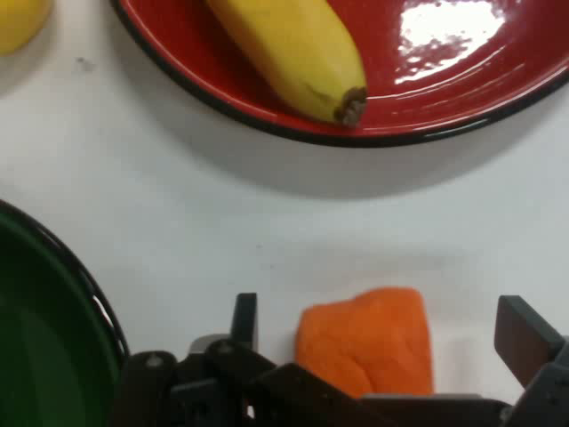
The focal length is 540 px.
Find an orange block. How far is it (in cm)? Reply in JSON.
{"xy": [366, 344], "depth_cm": 18.6}
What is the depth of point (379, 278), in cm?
23.6
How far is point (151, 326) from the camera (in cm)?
24.1
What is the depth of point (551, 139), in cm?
24.0
